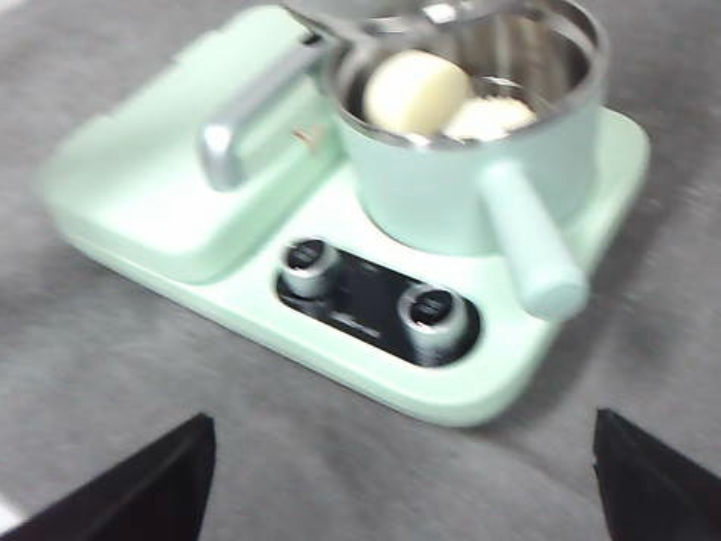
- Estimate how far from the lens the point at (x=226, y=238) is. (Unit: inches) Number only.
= 16.6
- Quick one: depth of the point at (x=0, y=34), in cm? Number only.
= 85.8
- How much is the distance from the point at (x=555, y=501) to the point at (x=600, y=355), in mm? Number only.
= 95
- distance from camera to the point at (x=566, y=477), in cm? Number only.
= 35.9
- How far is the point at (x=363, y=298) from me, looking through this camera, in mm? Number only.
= 394
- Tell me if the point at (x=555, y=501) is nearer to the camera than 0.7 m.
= Yes
